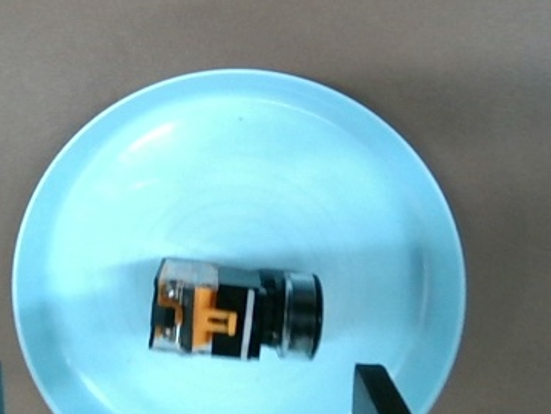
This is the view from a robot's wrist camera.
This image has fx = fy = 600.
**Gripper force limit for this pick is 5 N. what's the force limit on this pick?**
5 N

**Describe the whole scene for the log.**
A round light blue plate sits on a plain brown surface and holds a single black and orange electrical component that looks like a panel switch. Dark gripper tips show at the bottom right and, just barely, at the lower left edge.

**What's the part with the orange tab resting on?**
a light blue plate

**Tell me the distance from the viewpoint to the switch near [234, 313]. I need it in meters. No need to be exact. Answer in a sentence.**
The switch near [234, 313] appears at a camera distance of 0.23 meters.

**Could you estimate how far the plate near [227, 158] is from the camera, in meters? No need to be exact. Answer in a sentence.**
Seen from the camera, the plate near [227, 158] lies at a depth of 0.25 meters.

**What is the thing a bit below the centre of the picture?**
It looks like a panel-mount switch, black with an orange piece and a clear cover on one end.

